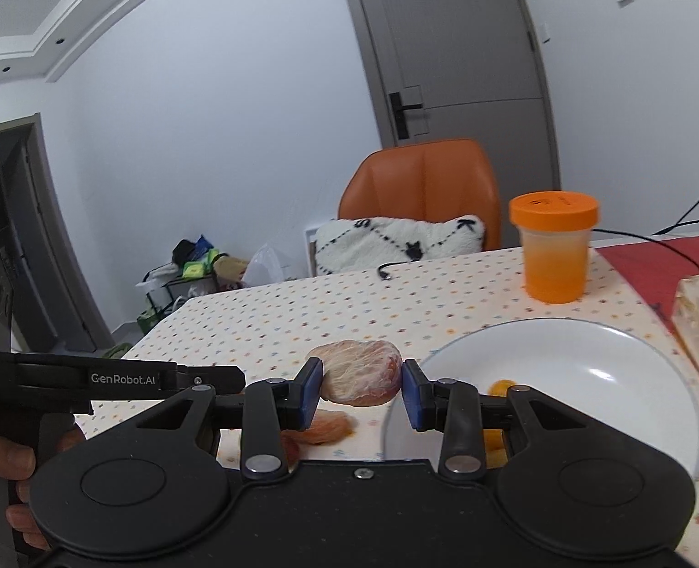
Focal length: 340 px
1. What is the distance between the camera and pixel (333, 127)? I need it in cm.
About 157.9 centimeters.
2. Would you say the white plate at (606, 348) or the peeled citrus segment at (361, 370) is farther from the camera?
The white plate is farther.
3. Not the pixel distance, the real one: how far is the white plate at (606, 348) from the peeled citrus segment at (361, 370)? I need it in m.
About 0.204 meters.
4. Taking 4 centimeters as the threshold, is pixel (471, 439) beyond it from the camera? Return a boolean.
True
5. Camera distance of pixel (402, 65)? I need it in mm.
About 1379 millimeters.
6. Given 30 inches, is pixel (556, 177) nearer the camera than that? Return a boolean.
False
